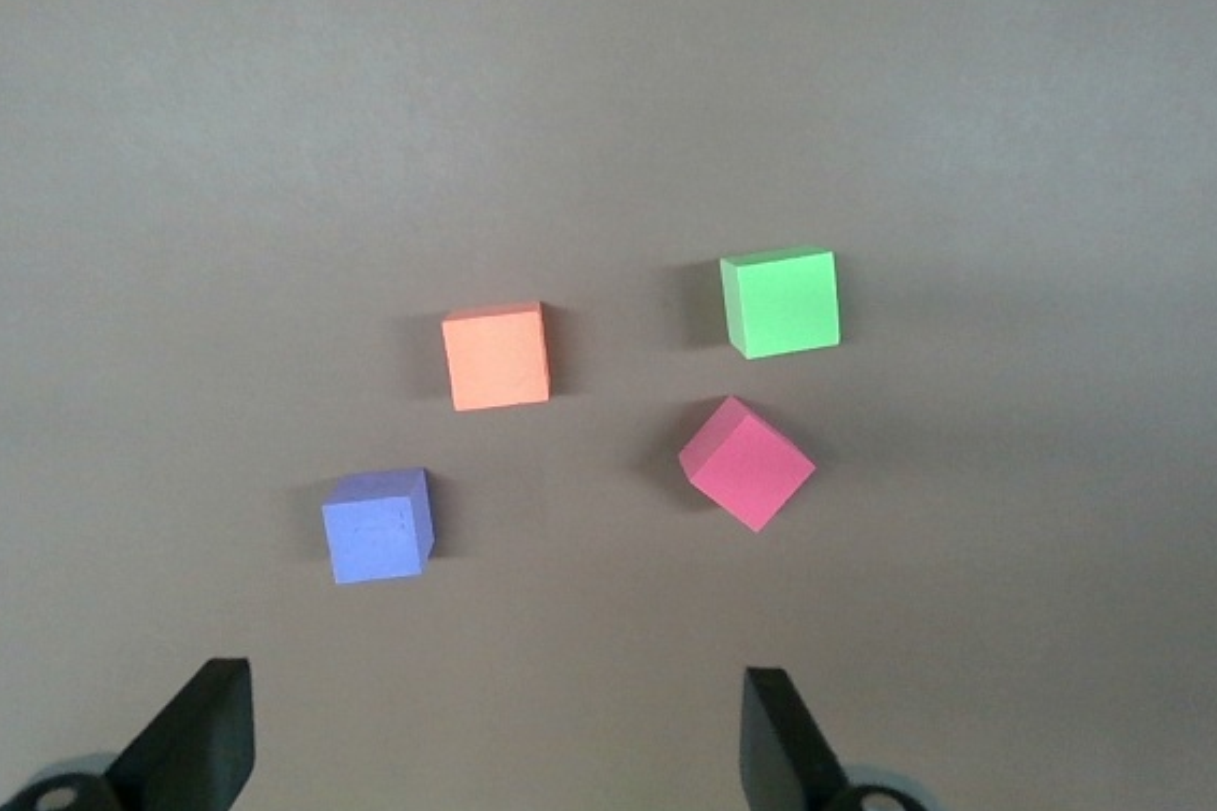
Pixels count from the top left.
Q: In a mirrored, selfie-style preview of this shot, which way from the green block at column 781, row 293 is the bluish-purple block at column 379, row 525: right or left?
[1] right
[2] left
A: 1
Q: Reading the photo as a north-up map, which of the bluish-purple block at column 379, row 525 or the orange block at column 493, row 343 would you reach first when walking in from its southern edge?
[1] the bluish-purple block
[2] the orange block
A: 1
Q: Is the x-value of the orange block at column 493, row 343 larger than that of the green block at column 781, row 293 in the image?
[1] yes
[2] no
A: 2
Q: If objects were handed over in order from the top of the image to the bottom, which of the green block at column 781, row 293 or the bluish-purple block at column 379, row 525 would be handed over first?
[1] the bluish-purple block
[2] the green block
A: 2
